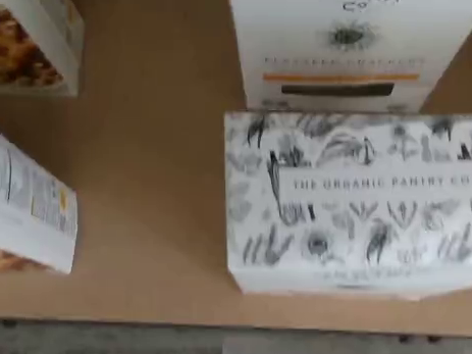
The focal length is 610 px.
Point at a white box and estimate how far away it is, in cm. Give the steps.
Pixel: (315, 52)
Opposite edges: (240, 54), (455, 54)
Span in pixels = 455 - 240 = 215 px
Actual span ≈ 11.8 cm
Depth = focal length · actual span / span in pixels = 610 · 11.8 / 215 = 33.5 cm
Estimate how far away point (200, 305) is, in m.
0.42
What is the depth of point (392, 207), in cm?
23.5
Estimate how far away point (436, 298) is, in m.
0.41
